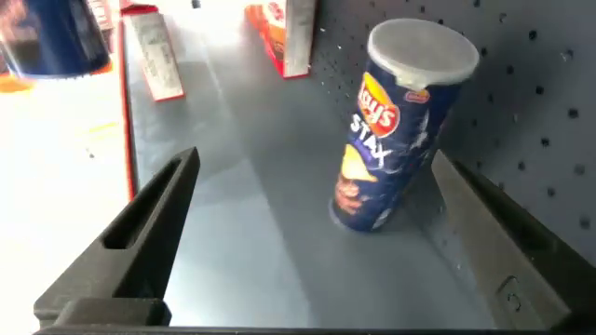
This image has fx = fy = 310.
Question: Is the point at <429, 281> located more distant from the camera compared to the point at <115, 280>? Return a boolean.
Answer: True

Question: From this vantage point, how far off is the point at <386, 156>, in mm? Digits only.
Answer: 248

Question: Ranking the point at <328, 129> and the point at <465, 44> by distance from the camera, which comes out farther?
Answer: point at <328, 129>

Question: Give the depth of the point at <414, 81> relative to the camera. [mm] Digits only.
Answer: 196

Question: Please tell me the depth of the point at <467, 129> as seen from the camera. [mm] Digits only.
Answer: 264

